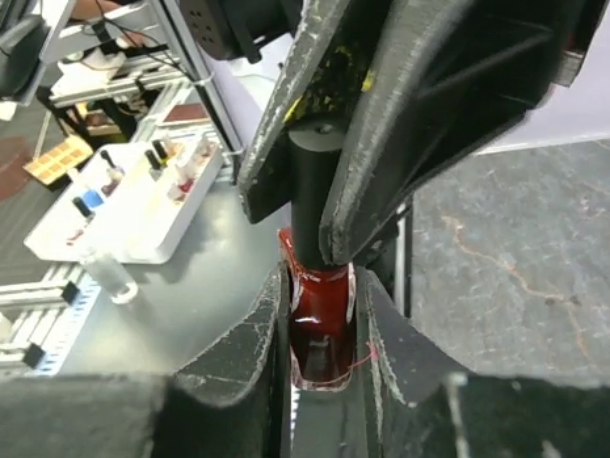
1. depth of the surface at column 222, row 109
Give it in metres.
0.849 metres
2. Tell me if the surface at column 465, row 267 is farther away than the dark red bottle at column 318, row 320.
yes
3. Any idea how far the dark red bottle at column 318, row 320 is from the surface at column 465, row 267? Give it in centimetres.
56.6 centimetres
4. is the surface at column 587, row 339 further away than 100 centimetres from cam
no
